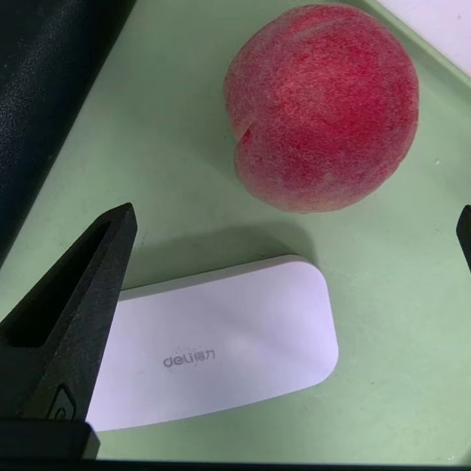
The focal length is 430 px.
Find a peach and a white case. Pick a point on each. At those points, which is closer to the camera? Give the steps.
Peach: pixel (322, 108), depth: about 12.6 cm
White case: pixel (229, 347), depth: about 18.2 cm
Comparison: 12.6 < 18.2
Closer: peach
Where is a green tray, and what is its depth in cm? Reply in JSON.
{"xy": [424, 366], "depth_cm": 22.2}
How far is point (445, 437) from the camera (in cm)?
23.2
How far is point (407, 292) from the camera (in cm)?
21.3
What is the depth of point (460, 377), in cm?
22.5
